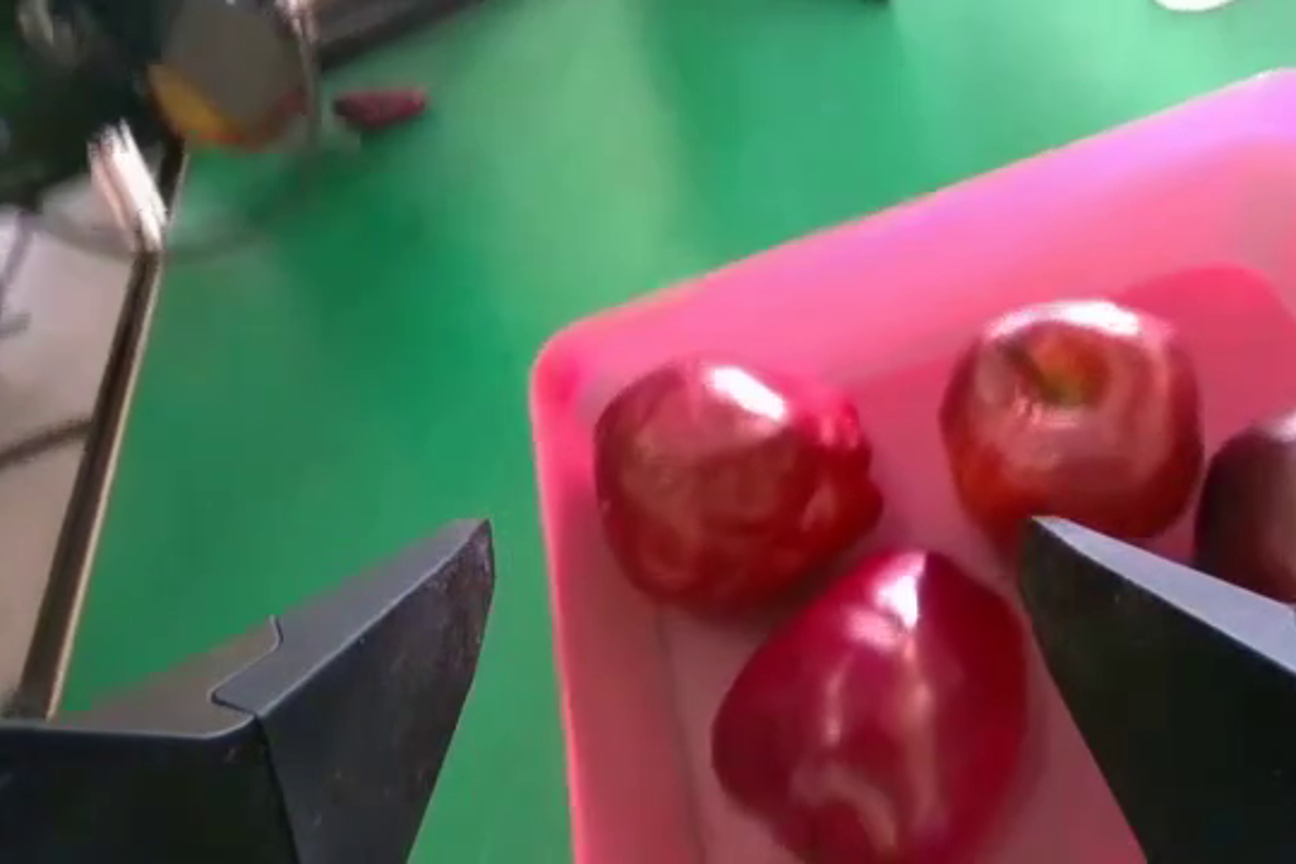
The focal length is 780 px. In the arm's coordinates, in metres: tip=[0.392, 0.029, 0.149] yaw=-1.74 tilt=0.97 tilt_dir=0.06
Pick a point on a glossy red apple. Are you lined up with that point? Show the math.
Glossy red apple: at (867, 733)
Going straight down, the gripper lands at: (873, 715)
Error right in the picture ≈ -0.001 m
Error up in the picture ≈ -0.003 m
Picture right, in the arm's axes = (cos(yaw), sin(yaw)) = (cos(-1.74), sin(-1.74)) = (-0.168, -0.986)
Picture up, in the arm's axes = (-sin(yaw), cos(yaw)) = (0.986, -0.168)
Move = error right × picture right + error up × picture up = -0.001 × (-0.168, -0.986) + (-0.003) × (0.986, -0.168) = (-0.003, 0.001) m
Target = tip + move = (0.392, 0.029) + (-0.003, 0.001) = (0.389, 0.030) m
Length of the move = √((-0.003)² + 0.001²) = 0.003 m
Lined up (within 0.02 m)? 0.003 < 0.02, so yes
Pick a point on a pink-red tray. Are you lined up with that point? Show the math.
Pink-red tray: at (1263, 212)
Going straight down, the gripper lands at: (873, 715)
Error right in the picture ≈ 0.135 m
Error up in the picture ≈ 0.146 m
Picture right, in the arm's axes = (cos(yaw), sin(yaw)) = (cos(-1.74), sin(-1.74)) = (-0.168, -0.986)
Picture up, in the arm's axes = (-sin(yaw), cos(yaw)) = (0.986, -0.168)
Move = error right × picture right + error up × picture up = 0.135 × (-0.168, -0.986) + 0.146 × (0.986, -0.168) = (0.121, -0.158) m
Target = tip + move = (0.392, 0.029) + (0.121, -0.158) = (0.513, -0.129) m
Length of the move = √(0.121² + (-0.158)²) = 0.199 m
Lined up (within 0.02 m)? 0.199 ≥ 0.02, so no
